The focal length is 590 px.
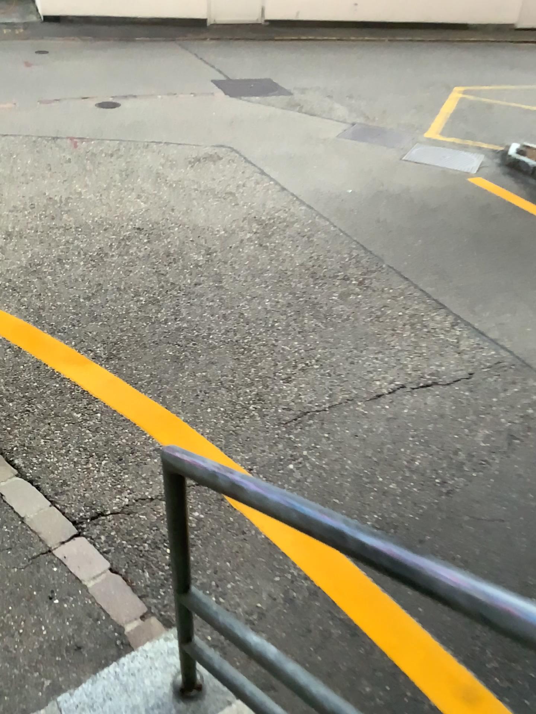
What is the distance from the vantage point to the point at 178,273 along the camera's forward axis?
3.62 m

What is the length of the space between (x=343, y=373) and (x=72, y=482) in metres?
1.34

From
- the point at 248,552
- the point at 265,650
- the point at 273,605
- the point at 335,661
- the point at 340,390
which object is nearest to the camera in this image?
the point at 265,650

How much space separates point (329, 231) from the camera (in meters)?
4.16

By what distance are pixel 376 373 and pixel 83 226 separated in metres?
2.38

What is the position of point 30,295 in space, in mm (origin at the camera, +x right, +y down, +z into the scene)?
(-1347, -307, 3365)

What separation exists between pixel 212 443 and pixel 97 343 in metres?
0.95

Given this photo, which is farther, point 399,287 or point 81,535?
point 399,287

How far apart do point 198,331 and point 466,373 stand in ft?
4.54

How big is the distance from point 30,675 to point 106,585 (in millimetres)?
328

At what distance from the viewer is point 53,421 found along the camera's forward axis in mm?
2564

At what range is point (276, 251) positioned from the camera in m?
3.89

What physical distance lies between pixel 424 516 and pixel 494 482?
34cm

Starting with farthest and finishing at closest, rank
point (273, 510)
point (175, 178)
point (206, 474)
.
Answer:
1. point (175, 178)
2. point (206, 474)
3. point (273, 510)

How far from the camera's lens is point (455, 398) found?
274cm

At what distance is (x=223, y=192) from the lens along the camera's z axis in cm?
465

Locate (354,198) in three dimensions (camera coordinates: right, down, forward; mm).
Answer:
(694, -1199, 4672)

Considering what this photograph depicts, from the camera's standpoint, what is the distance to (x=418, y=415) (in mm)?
2650

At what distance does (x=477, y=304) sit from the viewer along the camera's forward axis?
3459mm

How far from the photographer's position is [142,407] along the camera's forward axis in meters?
2.55

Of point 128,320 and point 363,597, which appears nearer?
point 363,597

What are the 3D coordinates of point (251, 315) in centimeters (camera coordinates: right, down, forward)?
(-9, -19, 329)

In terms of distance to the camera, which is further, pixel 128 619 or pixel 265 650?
pixel 128 619
